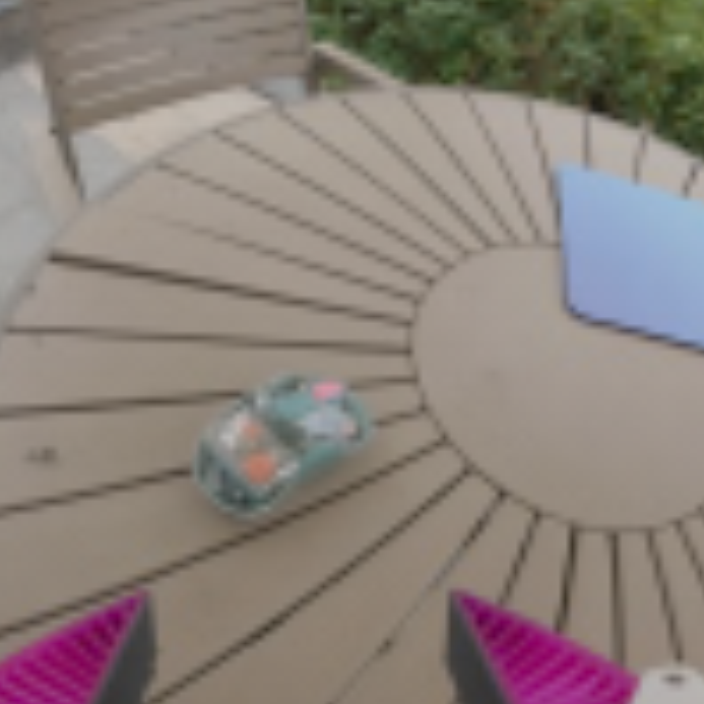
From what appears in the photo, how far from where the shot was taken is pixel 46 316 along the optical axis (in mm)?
390

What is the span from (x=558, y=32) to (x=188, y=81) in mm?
1331

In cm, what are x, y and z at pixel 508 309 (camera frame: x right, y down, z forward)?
(10.9, -3.0, 42.4)

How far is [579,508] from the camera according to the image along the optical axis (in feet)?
1.062

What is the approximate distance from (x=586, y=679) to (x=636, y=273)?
41.7cm

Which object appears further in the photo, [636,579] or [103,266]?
[103,266]

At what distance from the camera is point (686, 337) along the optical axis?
0.417 m

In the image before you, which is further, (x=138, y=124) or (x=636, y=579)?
(x=138, y=124)

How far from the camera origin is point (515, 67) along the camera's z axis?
185.3cm

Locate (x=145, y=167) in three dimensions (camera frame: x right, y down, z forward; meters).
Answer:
(-0.182, -0.167, 0.519)

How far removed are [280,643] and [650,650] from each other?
190 millimetres

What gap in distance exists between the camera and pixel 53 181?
726 millimetres

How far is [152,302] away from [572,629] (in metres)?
0.327

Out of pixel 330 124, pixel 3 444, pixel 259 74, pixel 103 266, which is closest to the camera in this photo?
pixel 3 444

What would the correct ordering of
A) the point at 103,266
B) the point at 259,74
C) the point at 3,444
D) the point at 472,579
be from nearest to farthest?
the point at 472,579
the point at 3,444
the point at 103,266
the point at 259,74

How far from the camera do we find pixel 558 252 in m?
0.473

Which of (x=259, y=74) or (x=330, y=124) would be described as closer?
(x=330, y=124)

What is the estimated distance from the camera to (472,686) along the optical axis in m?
0.120

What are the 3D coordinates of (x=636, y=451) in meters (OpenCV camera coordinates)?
(0.176, 0.060, 0.351)

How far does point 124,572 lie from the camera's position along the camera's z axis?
0.912 ft

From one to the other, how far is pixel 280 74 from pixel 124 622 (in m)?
1.068

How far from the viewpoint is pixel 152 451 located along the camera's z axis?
1.074 ft

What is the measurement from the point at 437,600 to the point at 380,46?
7.743 ft
